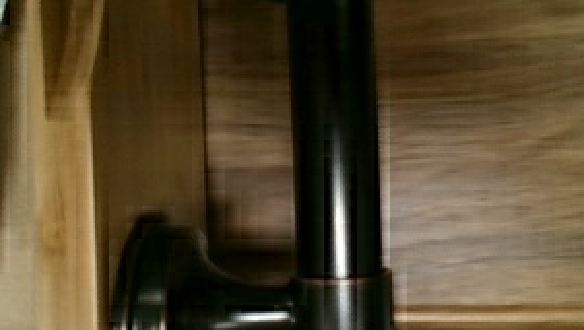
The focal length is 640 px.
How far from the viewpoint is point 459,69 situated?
0.217 meters

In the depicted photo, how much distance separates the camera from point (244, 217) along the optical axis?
226 mm

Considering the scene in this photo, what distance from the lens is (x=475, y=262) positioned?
0.217 m

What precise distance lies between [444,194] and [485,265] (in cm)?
2.8

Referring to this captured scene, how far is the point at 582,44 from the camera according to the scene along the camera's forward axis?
8.32 inches

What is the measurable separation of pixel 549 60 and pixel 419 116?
4.8 centimetres

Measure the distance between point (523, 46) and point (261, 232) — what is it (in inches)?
4.36

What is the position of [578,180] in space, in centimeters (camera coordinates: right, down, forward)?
(9.8, 0.5, 21.2)

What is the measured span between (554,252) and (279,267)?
0.311 ft

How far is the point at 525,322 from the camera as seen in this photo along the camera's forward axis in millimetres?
216

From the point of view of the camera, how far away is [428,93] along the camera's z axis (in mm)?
218

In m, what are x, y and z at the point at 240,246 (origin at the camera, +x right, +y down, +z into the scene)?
(-0.018, 0.029, 0.226)

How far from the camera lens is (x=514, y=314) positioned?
216 millimetres

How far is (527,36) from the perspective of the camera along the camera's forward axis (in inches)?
8.42

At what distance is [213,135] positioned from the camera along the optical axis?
227 mm

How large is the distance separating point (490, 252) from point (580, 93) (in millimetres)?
62

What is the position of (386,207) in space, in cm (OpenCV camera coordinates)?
(3.3, 1.5, 22.0)

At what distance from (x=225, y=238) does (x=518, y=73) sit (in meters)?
0.117
